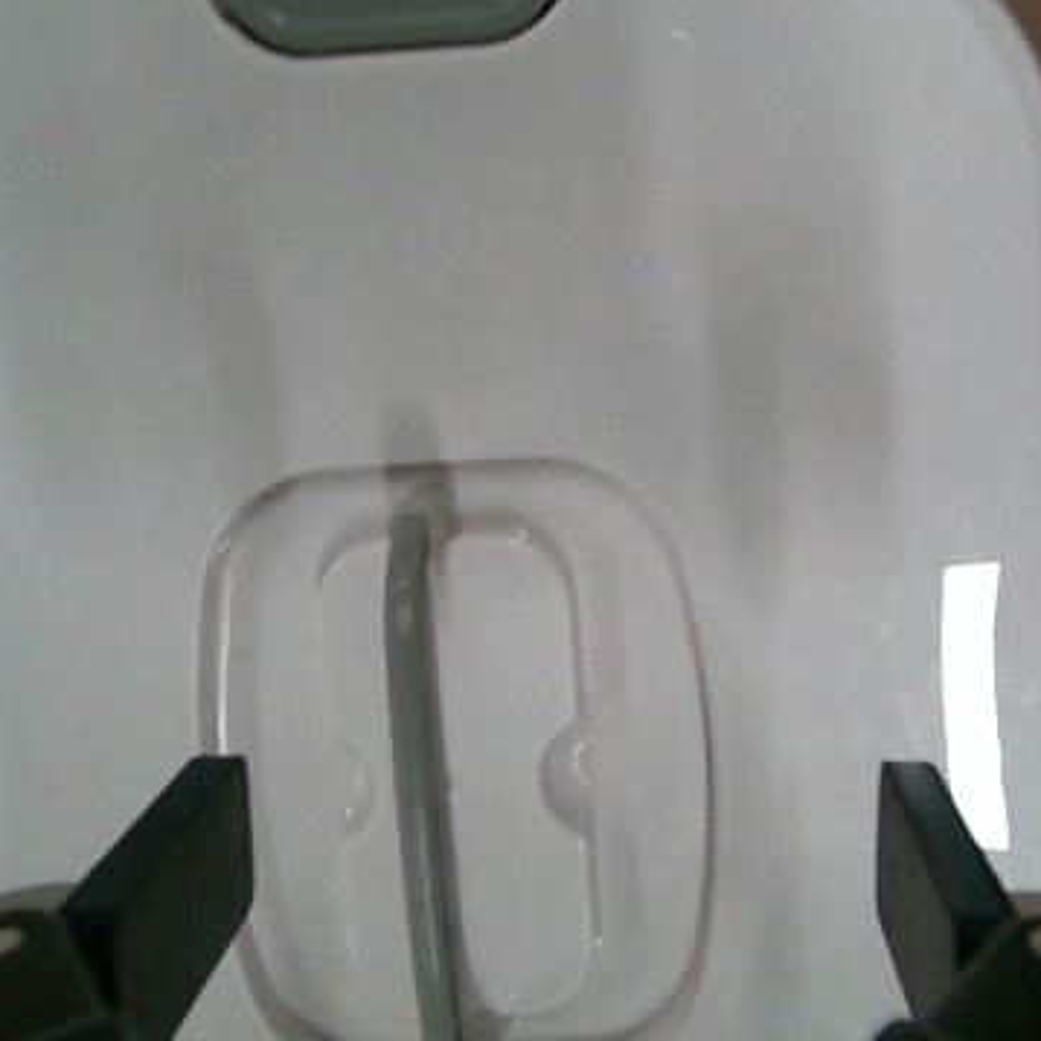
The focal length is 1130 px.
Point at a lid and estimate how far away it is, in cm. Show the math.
Position in the image: (661, 295)
Edges: (433, 32), (460, 1009)
Size in the image = √((460 − 433)² + (1009 − 32)²) = 977 px
True size ≈ 18.9 cm
Depth = focal length × true size / size in the image = 1130 × 18.9 / 977 = 21.9 cm
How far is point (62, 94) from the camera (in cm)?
19.7
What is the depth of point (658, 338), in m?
0.202
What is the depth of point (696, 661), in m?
0.213
